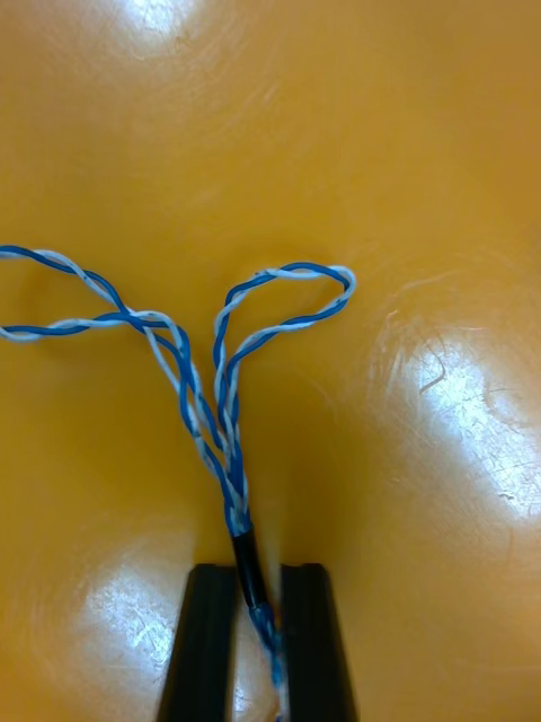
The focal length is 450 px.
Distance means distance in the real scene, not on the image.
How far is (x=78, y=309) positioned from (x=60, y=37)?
47 mm

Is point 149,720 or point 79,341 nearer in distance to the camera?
point 79,341

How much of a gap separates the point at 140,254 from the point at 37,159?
0.025 metres

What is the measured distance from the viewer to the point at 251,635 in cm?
10.3

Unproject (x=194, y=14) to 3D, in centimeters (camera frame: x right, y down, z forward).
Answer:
(-1.1, -5.9, 7.5)

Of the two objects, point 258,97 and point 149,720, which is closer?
point 258,97

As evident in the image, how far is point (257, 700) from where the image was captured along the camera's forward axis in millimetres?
109

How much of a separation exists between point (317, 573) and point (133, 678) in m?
0.055

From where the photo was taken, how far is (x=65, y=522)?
9.7cm

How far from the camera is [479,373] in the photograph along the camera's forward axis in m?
0.091

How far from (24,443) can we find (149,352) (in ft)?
0.110

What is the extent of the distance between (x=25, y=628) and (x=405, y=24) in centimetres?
14.7

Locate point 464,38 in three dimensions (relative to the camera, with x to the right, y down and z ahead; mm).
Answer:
(36, -56, 77)

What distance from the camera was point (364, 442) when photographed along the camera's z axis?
94mm

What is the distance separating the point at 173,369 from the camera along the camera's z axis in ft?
0.296

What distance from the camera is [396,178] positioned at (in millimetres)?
81

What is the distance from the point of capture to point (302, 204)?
0.271 ft

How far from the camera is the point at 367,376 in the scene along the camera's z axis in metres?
0.091

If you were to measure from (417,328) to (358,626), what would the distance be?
7.1cm

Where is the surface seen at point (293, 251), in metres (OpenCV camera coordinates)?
(0.006, -0.021, 0.085)
